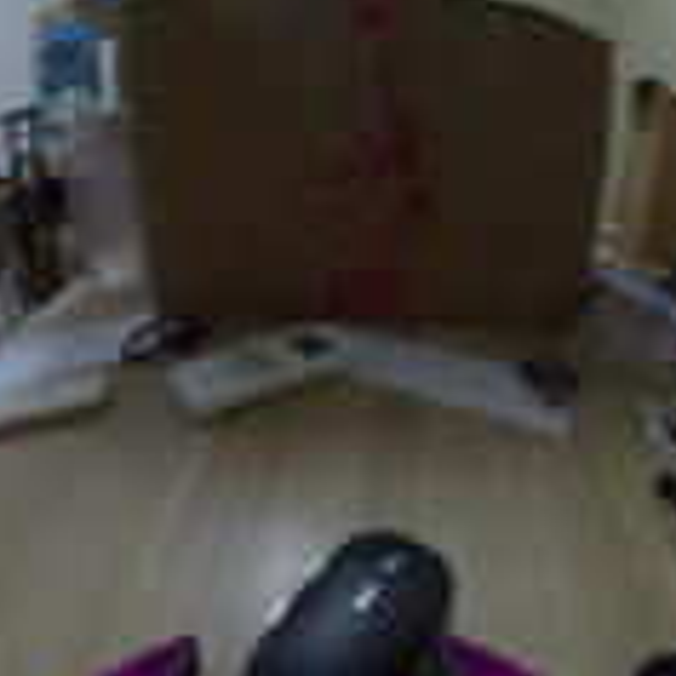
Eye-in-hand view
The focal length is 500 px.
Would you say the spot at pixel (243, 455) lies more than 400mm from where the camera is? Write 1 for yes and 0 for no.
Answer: 0
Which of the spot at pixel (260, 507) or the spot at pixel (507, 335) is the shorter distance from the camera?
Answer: the spot at pixel (260, 507)
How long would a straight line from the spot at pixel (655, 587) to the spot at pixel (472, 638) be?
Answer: 114mm
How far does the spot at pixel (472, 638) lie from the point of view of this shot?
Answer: 181mm
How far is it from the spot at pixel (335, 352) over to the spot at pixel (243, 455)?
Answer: 113mm
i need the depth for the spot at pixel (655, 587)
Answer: 200mm
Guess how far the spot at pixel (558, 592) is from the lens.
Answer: 201mm
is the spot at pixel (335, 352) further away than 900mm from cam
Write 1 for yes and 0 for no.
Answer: 0
